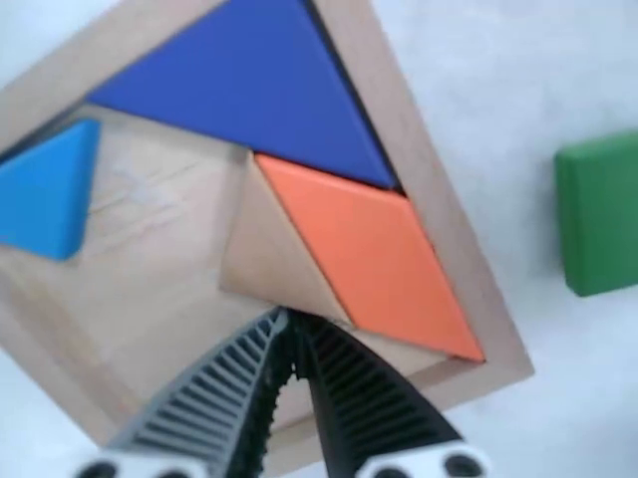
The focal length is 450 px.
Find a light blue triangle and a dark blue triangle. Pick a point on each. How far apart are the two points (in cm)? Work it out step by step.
Light blue triangle: at (45, 181), depth ≈ 9.7 cm
Dark blue triangle: at (249, 77), depth ≈ 8.9 cm
Gap across the image ≈ 4.9 cm
Depth gap = 9.7 - 8.9 = 0.8 cm
Total distance = √(gap across the image² + depth gap²) = √(4.9² + 0.8²) = 5.0 cm
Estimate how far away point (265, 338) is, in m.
0.106
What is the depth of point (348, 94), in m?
0.090
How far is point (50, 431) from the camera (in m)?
0.134
